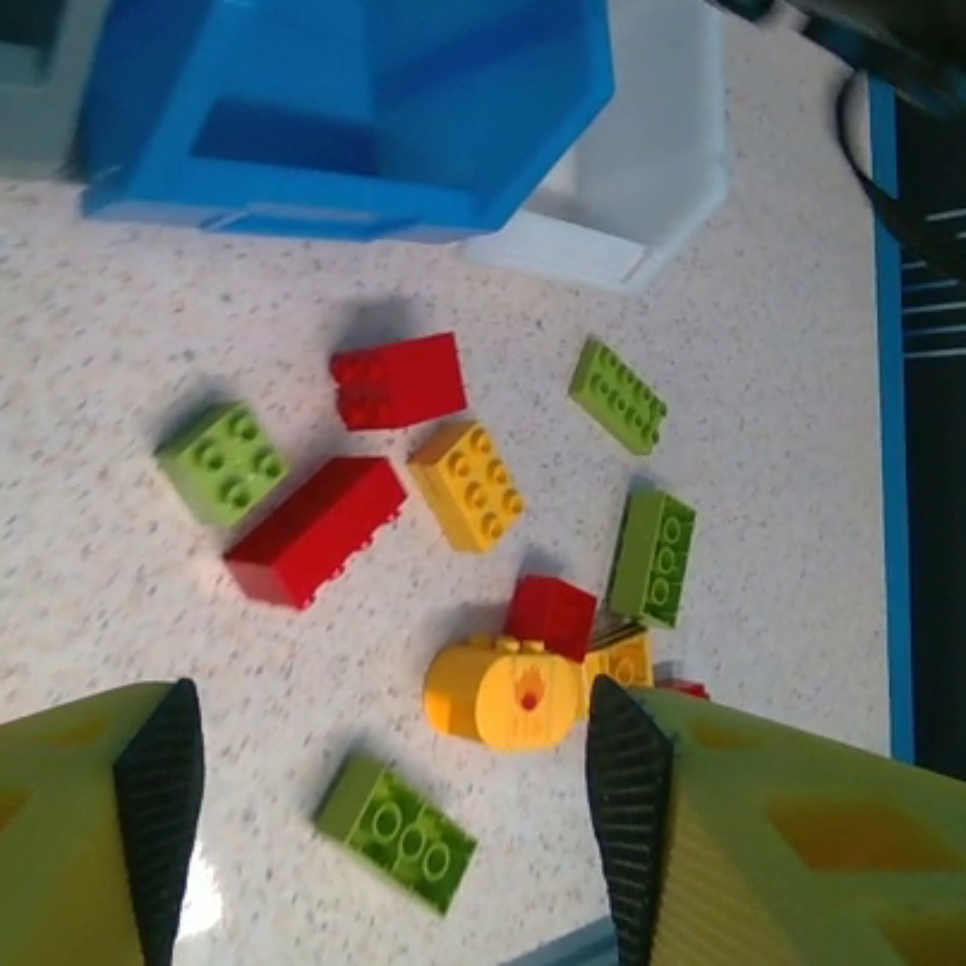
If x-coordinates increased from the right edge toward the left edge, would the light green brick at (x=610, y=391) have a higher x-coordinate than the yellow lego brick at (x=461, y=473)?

no

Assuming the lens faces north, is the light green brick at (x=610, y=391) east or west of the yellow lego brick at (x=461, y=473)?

east

